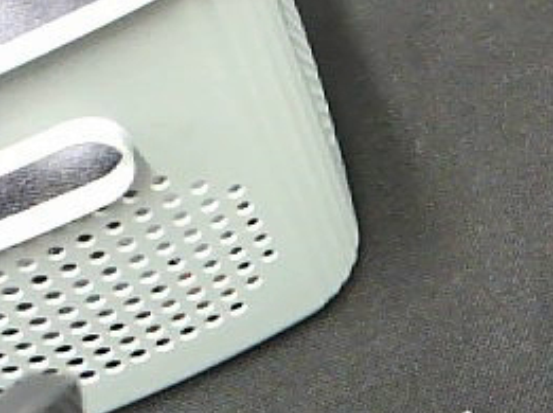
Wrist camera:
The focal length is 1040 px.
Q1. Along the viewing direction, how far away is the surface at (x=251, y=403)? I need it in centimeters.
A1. 43.1 centimetres

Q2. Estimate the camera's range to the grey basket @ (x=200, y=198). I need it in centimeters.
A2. 36.6 centimetres

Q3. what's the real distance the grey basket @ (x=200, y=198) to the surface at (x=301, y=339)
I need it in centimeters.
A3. 10.4 centimetres

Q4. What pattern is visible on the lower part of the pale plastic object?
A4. Rows of small round holes

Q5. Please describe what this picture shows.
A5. The picture shows a close view of part of a pale grey-green plastic container with small holes and an elongated, white-rimmed opening, resting on a dark grey woven surface.

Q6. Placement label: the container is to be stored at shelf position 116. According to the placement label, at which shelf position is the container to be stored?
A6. The container is to be stored at shelf position 116.

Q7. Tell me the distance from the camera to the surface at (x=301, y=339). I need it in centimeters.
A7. 44.3 centimetres

